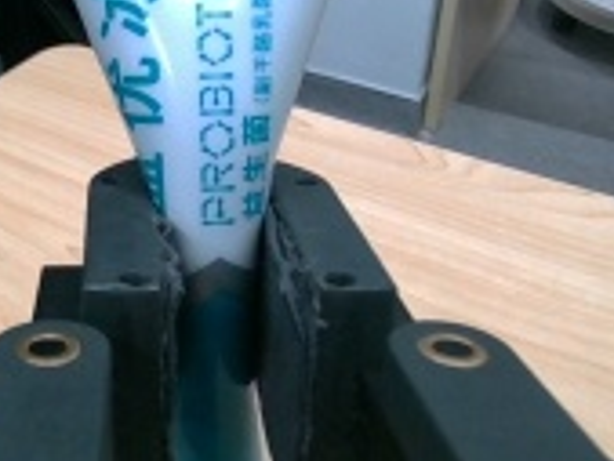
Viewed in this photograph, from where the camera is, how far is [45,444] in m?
0.057

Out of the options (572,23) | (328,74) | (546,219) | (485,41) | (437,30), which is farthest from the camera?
(572,23)

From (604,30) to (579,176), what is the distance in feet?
1.578

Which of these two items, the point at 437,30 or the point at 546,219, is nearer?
the point at 546,219

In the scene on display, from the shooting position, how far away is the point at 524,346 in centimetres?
36.5

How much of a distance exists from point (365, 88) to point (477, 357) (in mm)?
1535

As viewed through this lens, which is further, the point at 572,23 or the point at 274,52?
the point at 572,23

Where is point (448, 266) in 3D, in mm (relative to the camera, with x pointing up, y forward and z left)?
(-17, 402, -65)

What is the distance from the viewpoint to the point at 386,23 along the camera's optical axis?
147.9 centimetres

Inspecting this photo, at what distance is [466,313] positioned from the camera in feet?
1.236

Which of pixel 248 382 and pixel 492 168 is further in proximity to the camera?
pixel 492 168

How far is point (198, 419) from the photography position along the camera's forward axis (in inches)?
3.67

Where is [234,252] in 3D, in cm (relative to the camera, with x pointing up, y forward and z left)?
(-0.2, 8.9, 0.8)

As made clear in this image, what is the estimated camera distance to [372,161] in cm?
46.6

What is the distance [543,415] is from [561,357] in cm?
30.9

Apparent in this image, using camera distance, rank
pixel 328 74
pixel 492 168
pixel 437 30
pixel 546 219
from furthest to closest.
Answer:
pixel 328 74
pixel 437 30
pixel 492 168
pixel 546 219

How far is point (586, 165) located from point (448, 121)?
24.8cm

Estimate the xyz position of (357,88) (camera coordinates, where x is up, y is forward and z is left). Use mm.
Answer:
(277, 1583, -94)

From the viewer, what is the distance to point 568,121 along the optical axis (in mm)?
1615

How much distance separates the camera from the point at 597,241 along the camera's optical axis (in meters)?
0.424

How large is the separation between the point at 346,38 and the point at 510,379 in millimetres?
1503

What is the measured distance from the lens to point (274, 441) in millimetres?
89
